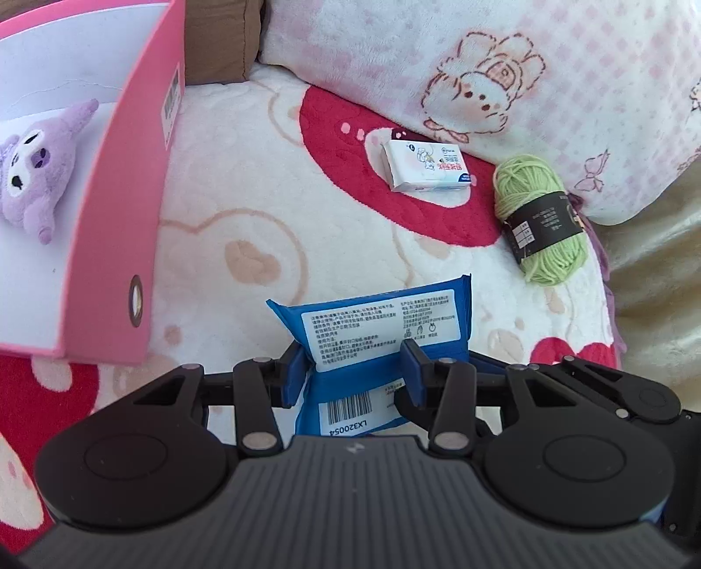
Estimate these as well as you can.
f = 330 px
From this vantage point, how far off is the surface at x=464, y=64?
~22.5 cm
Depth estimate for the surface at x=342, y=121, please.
~26.4 cm
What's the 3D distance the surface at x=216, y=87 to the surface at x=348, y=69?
~11.5 cm
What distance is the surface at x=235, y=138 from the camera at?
~22.3 cm
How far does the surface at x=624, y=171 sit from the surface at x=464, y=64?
~29.7 cm
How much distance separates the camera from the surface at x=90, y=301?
~8.0 cm
